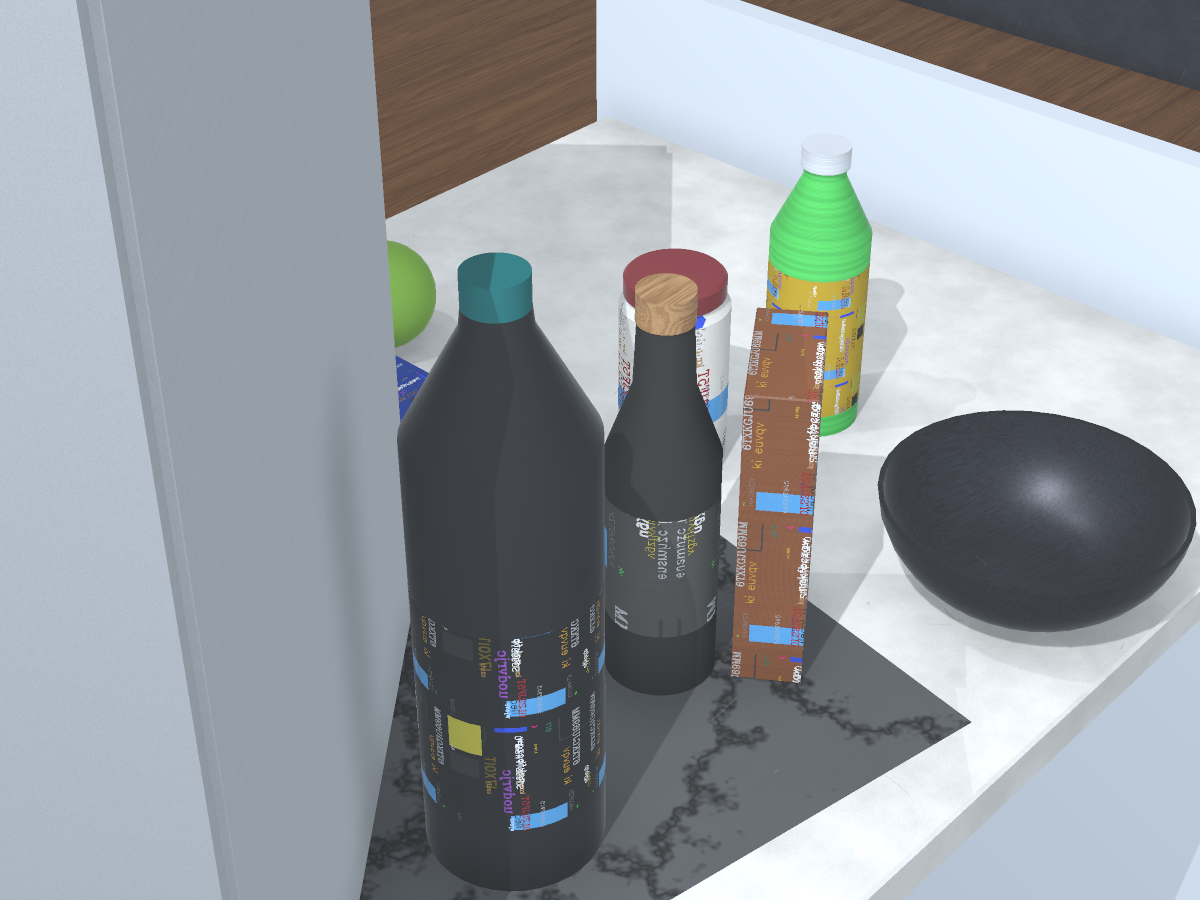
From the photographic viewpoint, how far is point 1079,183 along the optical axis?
4.390 feet

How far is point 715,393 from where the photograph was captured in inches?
46.25

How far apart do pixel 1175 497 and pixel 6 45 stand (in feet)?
2.585

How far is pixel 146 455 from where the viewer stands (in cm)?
54.7

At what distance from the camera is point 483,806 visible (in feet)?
2.953

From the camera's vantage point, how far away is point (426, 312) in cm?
130.9

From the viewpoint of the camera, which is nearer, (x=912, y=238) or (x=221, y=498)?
(x=221, y=498)

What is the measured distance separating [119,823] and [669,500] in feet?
1.315

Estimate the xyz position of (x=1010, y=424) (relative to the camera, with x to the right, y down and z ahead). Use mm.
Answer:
(242, -15, 1159)

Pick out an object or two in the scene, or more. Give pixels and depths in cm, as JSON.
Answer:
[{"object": "box", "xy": [777, 492], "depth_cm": 98.2}, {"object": "bottle", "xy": [506, 592], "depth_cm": 82.7}]

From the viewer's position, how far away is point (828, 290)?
1.183 m

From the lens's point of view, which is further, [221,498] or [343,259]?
[343,259]

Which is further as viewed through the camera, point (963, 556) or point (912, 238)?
point (912, 238)

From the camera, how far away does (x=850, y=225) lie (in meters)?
1.170

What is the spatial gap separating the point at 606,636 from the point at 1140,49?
10.601 feet

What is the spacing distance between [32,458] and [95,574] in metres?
0.042

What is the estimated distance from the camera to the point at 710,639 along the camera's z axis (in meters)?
1.041

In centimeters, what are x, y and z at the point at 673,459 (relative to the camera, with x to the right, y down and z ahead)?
(3.6, 0.5, 96.2)
